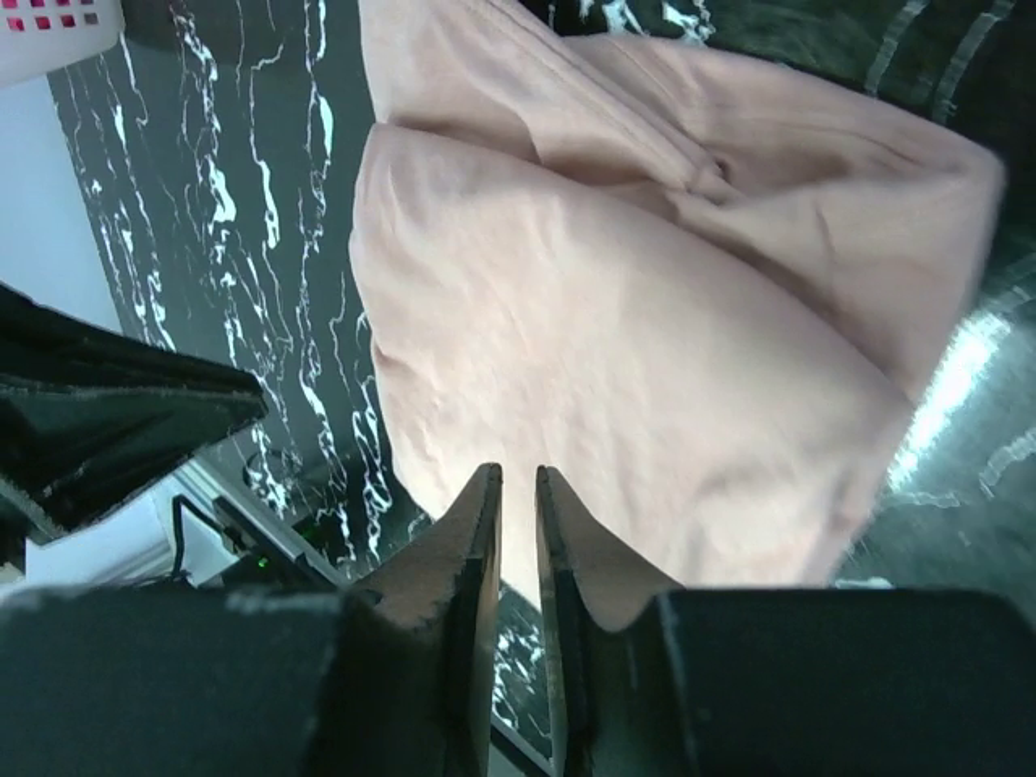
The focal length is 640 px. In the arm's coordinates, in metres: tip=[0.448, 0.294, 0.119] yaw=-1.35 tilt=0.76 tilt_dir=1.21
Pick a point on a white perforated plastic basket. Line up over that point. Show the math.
White perforated plastic basket: at (44, 33)
Going straight down, the gripper lands at: (649, 382)
Error right in the image ≈ -0.371 m
Error up in the image ≈ 0.107 m
Image right, in the arm's axes = (cos(yaw), sin(yaw)) = (cos(-1.35), sin(-1.35)) = (0.219, -0.976)
Image up, in the arm's axes = (-sin(yaw), cos(yaw)) = (0.976, 0.219)
Move = error right × image right + error up × image up = -0.371 × (0.219, -0.976) + 0.107 × (0.976, 0.219) = (0.023, 0.386) m
Goal = tip + move = (0.448, 0.294) + (0.023, 0.386) = (0.471, 0.680) m
Length of the move = √(0.023² + 0.386²) = 0.387 m
Already lined up (within 0.02 m)? 0.387 ≥ 0.02, so no
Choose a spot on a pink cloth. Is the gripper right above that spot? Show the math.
Pink cloth: at (664, 271)
Going straight down, the gripper lands at: (649, 382)
Error right in the image ≈ -0.002 m
Error up in the image ≈ 0.032 m
Image right, in the arm's axes = (cos(yaw), sin(yaw)) = (cos(-1.35), sin(-1.35)) = (0.219, -0.976)
Image up, in the arm's axes = (-sin(yaw), cos(yaw)) = (0.976, 0.219)
Move = error right × image right + error up × image up = -0.002 × (0.219, -0.976) + 0.032 × (0.976, 0.219) = (0.031, 0.009) m
Goal = tip + move = (0.448, 0.294) + (0.031, 0.009) = (0.479, 0.303) m
Length of the move = √(0.031² + 0.009²) = 0.032 m
Lined up (within 0.02 m)? 0.032 ≥ 0.02, so no
